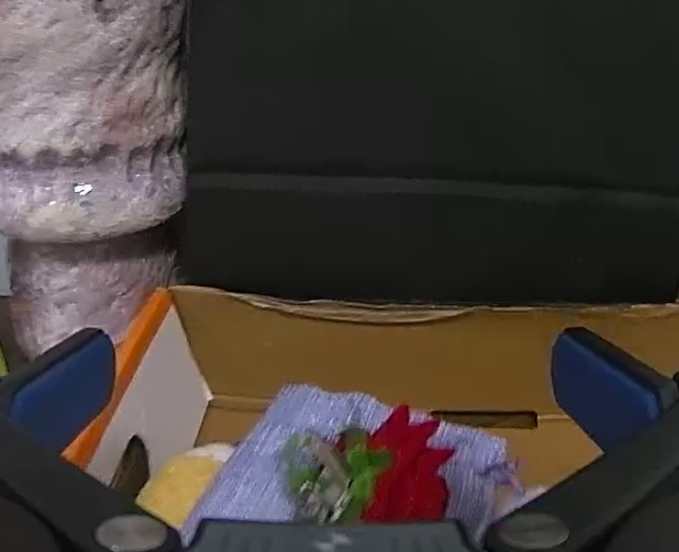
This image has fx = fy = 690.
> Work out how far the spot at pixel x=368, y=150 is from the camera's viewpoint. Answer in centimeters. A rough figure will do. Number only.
31
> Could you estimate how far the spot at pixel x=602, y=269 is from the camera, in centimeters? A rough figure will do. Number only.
33
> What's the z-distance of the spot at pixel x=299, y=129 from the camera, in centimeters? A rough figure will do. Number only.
30
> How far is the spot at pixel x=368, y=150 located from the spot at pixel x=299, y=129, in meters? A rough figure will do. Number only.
0.03
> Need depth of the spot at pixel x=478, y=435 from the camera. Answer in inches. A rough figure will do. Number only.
10
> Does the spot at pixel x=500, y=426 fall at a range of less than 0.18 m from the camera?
No
